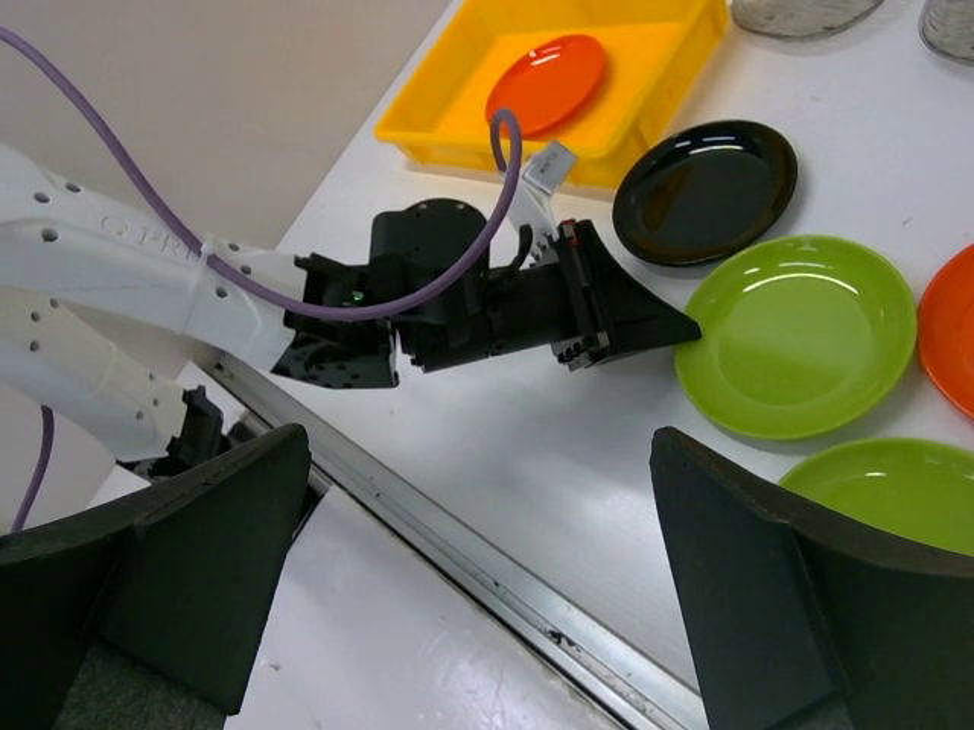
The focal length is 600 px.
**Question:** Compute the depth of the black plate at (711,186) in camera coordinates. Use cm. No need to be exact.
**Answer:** Maybe 50 centimeters.

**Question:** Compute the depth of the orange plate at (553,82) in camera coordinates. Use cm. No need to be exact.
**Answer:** Maybe 68 centimeters.

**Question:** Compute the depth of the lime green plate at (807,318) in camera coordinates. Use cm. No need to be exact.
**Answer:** Maybe 41 centimeters.

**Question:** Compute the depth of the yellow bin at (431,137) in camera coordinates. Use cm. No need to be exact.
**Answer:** Maybe 67 centimeters.

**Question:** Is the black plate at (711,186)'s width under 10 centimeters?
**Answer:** no

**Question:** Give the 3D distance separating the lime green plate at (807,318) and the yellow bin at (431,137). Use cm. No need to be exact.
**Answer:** About 45 centimeters, straight-line.

